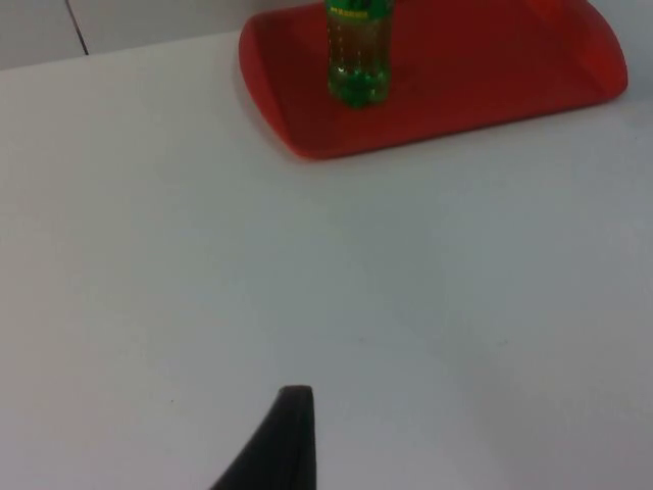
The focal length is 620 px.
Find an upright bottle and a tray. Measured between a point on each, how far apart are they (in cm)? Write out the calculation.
Upright bottle: at (357, 56), depth ≈ 58.5 cm
Tray: at (480, 86), depth ≈ 64.1 cm
Gap across the image ≈ 12.8 cm
Depth gap = 64.1 - 58.5 = 5.6 cm
Straight-line distance = sqrt(gap across the image^2 + depth gap^2) = sqrt(12.8^2 + 5.6^2) = 14.0 cm
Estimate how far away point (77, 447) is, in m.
0.413
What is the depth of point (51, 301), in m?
0.488
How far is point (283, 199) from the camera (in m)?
0.552
